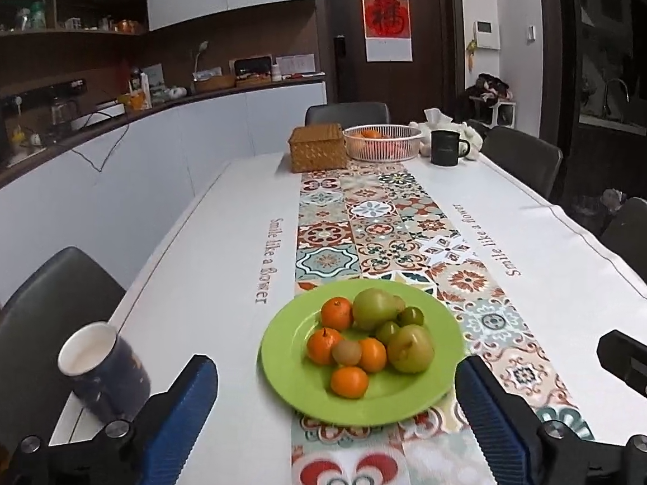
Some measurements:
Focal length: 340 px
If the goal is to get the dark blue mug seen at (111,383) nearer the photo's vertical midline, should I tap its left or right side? left
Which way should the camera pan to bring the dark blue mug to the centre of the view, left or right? left
